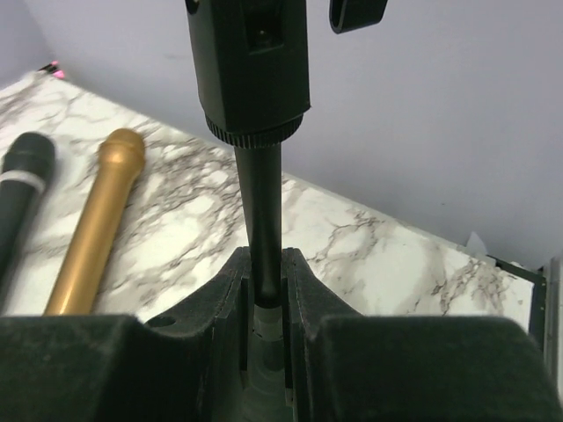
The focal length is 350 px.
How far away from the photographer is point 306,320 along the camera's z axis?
0.247 ft

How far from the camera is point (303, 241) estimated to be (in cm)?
34.7

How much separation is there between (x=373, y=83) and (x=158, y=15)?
0.259m

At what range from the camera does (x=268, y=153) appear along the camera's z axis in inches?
3.67

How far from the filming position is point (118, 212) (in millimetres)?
332

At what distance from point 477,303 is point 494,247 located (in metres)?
0.096

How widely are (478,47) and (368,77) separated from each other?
3.62 inches

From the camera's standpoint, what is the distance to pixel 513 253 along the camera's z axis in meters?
0.369

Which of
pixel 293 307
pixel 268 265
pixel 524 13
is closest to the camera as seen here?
pixel 293 307

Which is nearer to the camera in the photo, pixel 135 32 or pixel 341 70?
pixel 341 70

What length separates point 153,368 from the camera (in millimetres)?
42

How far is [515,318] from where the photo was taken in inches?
11.91

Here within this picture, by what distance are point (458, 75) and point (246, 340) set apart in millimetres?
279

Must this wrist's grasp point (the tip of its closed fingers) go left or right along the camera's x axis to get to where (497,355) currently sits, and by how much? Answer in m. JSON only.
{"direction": "right", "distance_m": 0.025}

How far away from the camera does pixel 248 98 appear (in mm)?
76

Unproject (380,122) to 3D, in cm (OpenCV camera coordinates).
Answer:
(9.6, -9.0, 34.4)

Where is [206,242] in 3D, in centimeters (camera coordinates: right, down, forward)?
(-7.7, 2.9, 34.1)

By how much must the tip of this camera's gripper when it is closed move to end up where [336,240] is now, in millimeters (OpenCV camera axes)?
(59, 8, 200)

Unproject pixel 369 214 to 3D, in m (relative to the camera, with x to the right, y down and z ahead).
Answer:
(0.092, 0.002, 0.372)

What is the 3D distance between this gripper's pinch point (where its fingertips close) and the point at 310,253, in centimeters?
19.3

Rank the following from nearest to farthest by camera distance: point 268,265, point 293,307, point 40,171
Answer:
point 293,307, point 268,265, point 40,171

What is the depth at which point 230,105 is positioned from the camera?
0.249 ft

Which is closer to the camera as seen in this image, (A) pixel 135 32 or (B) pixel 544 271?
(B) pixel 544 271

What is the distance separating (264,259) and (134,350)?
0.086 m

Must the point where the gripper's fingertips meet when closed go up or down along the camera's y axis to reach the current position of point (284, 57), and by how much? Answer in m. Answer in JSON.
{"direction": "up", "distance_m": 0.054}

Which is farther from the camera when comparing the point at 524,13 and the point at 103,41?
the point at 103,41

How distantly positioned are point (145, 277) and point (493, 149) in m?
0.335
